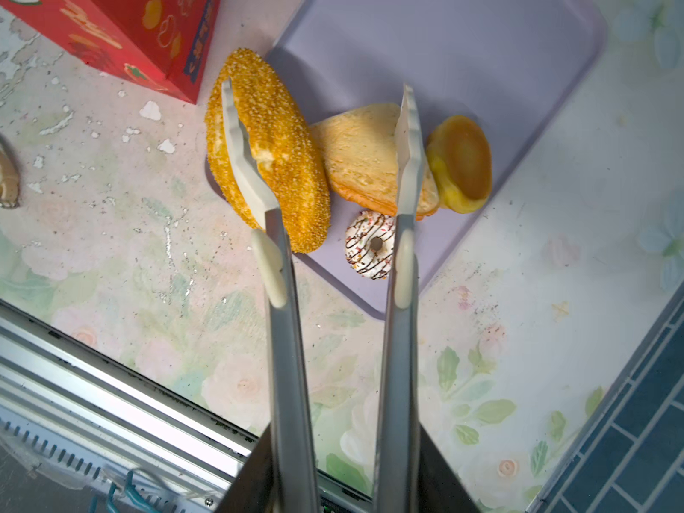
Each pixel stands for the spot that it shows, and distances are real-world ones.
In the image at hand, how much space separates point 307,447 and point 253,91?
249mm

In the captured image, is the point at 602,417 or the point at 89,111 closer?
the point at 89,111

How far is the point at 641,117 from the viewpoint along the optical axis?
33.9 cm

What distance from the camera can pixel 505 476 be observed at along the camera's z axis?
373 mm

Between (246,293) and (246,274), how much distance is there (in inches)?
0.82

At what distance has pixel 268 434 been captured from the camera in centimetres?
7.6

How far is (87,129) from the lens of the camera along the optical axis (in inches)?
11.83

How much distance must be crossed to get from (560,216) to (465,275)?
12.8 cm

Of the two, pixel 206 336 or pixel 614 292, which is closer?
pixel 206 336

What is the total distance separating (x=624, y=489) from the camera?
1.193 ft

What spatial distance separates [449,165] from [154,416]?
417mm

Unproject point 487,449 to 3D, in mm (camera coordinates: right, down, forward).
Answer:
(188, 235, 367)

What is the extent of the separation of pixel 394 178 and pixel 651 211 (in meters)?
0.33

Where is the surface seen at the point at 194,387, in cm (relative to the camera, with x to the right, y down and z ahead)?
(-17.4, 14.6, 33.3)

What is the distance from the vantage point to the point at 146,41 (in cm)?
21.5

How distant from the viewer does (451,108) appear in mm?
321

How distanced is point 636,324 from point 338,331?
37.7 centimetres

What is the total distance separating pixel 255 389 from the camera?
338mm

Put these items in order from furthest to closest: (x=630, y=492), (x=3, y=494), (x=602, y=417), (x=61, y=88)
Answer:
(x=602, y=417)
(x=630, y=492)
(x=3, y=494)
(x=61, y=88)

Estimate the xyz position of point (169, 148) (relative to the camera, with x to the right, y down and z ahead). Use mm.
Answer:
(-182, -105, 307)

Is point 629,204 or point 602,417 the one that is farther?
point 602,417

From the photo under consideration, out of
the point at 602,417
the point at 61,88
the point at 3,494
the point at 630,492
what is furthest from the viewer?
the point at 602,417

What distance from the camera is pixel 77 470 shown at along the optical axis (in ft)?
1.08
